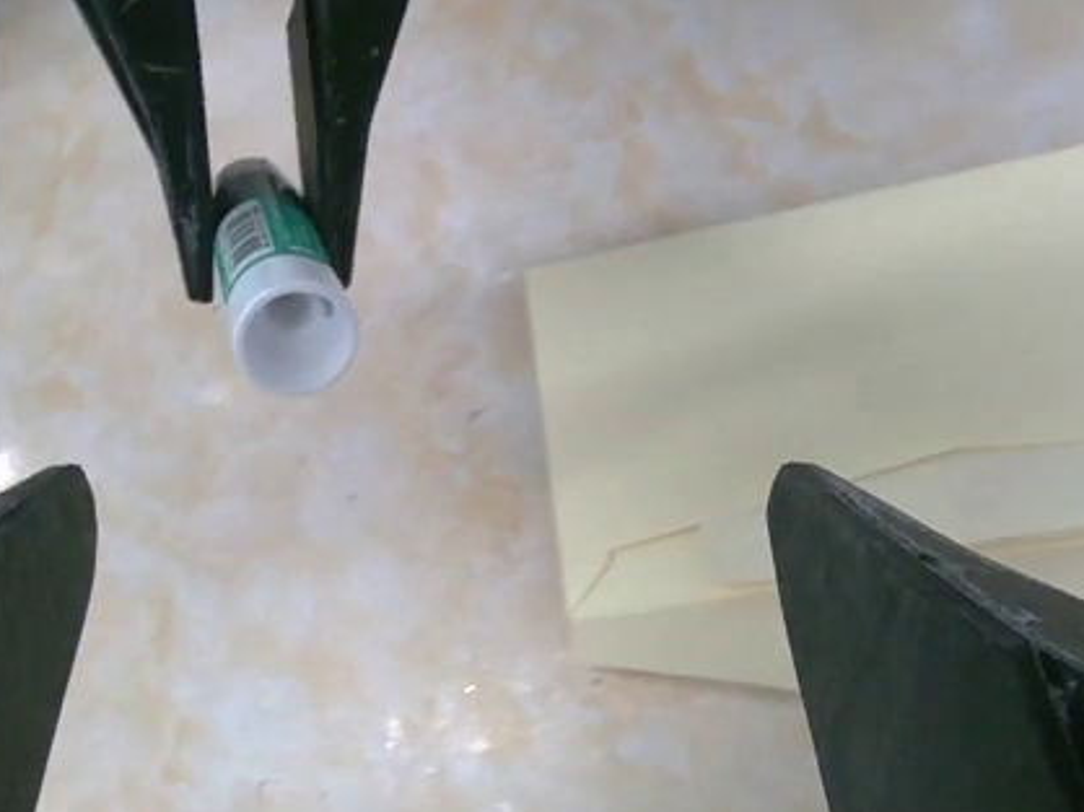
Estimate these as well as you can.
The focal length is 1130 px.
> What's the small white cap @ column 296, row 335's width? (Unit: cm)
2 cm
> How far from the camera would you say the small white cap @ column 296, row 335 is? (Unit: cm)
18 cm
